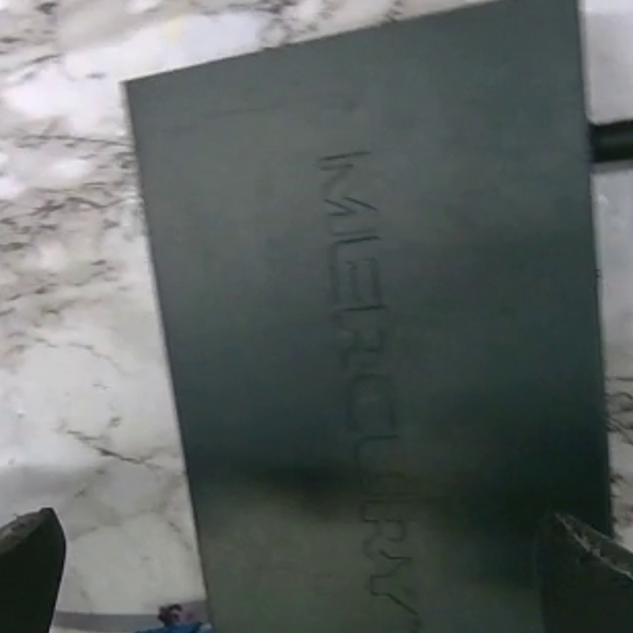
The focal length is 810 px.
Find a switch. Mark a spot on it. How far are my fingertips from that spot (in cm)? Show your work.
Where the fingertips would meet: pixel (295, 537), depth ≈ 14.9 cm
Switch: pixel (383, 323), depth ≈ 17.6 cm
Forward = object depth - fingertip depth = 17.6 - 14.9 = 2.7 cm
Right of the fingertips ≈ 1.8 cm
Down from the fingertips ≈ -4.3 cm
Distance = sqrt(forward^2 + right^2 + down^2) = sqrt(2.7^2 + 1.8^2 + (-4.3)^2) = 5.4 cm
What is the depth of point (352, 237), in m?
0.174
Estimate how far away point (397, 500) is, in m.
0.185
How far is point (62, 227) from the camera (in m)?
0.222
